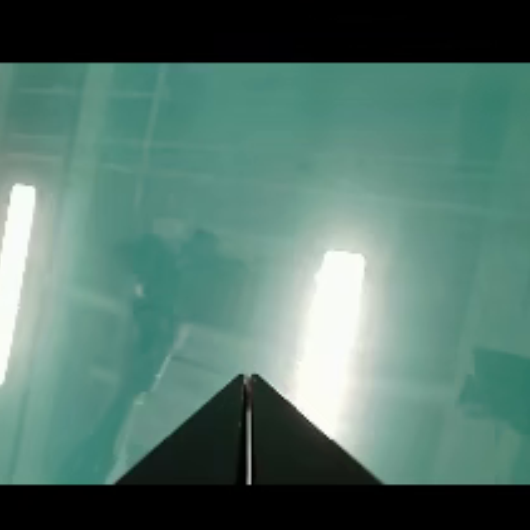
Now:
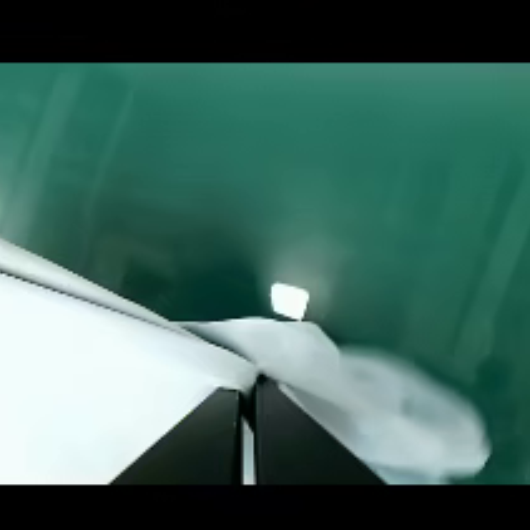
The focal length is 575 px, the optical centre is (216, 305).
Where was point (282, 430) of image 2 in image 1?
on the gripper
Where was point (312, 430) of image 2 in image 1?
on the gripper
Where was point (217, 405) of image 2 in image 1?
on the gripper
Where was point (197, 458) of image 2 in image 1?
on the gripper
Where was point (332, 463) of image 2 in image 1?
on the gripper
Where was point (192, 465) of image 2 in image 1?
on the gripper
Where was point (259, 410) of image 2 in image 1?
on the gripper
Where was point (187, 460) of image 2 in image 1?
on the gripper
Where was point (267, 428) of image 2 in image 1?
on the gripper
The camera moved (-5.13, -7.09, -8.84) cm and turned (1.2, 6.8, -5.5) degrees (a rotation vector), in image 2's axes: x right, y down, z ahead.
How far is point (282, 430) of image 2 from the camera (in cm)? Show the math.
Same point in image 1: it moves with the camera, so can't triangulate
Estimated depth ≈ 12.6 cm
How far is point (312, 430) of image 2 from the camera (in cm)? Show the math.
Same point in image 1: it moves with the camera, so can't triangulate
Estimated depth ≈ 12.5 cm
